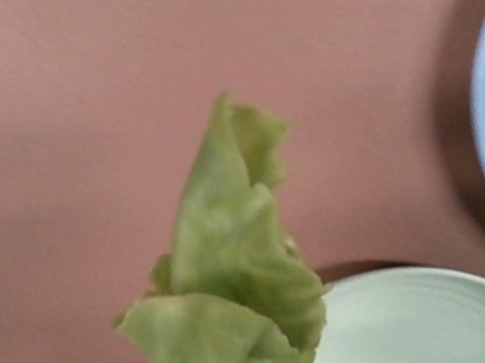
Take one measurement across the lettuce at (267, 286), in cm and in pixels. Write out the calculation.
True size ≈ 3.7 cm
Opposite edges: (172, 243), (324, 312)
Size in the image = √((324 - 172)² + (312 - 243)²) = 167 px
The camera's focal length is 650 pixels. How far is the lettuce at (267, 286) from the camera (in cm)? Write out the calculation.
Distance = focal length · true size / size in the image = 650 · 3.7 / 167 = 14.4 cm
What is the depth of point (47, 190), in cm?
32.1
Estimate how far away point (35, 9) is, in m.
0.304
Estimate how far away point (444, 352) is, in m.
0.333
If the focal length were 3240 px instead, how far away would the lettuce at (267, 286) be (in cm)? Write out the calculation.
Distance = focal length · true size / size in the image = 3240 · 3.7 / 167 = 71.8 cm
